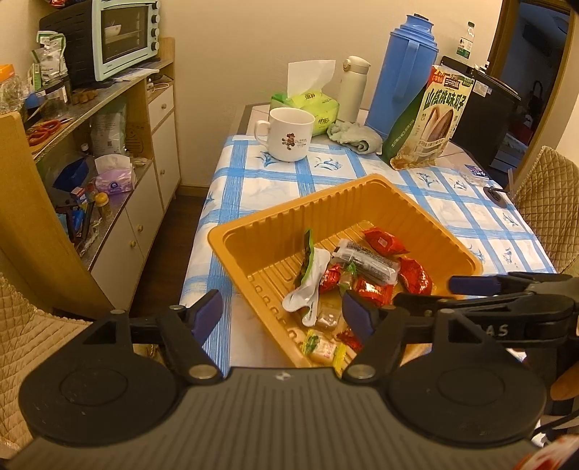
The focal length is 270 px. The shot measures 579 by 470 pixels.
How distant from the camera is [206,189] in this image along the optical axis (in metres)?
1.47

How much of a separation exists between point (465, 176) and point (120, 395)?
791mm

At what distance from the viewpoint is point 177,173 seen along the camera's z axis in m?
1.36

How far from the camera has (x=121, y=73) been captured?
73.4 centimetres

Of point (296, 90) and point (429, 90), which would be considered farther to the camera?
point (296, 90)

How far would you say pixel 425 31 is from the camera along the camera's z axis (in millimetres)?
437

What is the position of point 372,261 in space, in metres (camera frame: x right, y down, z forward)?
(0.111, 0.040, 0.316)

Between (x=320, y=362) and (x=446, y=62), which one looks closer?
(x=320, y=362)

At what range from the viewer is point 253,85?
3.575 feet

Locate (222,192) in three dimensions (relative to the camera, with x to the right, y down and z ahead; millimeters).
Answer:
(-92, -57, 409)

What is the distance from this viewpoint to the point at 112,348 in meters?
0.06

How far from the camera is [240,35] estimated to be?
92.4 cm

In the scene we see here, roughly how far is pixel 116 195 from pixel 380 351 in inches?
37.27

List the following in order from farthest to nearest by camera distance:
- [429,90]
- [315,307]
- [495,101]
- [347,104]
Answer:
[495,101] > [347,104] > [429,90] > [315,307]

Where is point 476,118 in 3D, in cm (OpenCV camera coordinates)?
(79.2, -45.3, 82.4)

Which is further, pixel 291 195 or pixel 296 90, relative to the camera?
pixel 296 90

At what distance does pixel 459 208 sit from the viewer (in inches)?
19.15

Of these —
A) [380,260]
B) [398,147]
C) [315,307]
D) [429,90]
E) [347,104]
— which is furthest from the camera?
[347,104]

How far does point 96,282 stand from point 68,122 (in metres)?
0.45

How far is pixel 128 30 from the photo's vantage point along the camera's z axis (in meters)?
0.65

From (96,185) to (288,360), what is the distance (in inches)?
34.40

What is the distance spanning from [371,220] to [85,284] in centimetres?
75.2

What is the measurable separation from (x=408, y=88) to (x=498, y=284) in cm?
50.1
